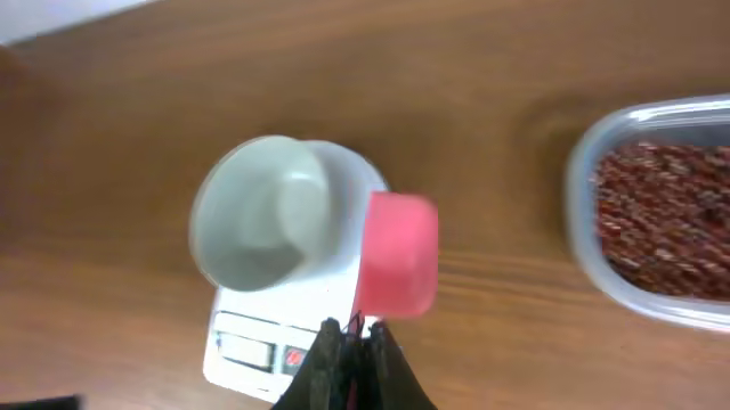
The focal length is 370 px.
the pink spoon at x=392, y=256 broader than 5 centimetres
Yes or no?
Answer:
no
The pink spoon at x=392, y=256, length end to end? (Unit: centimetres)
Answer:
Around 3.9 centimetres long.
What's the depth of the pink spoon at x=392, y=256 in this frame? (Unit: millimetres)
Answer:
Roughly 111 millimetres from the viewpoint.
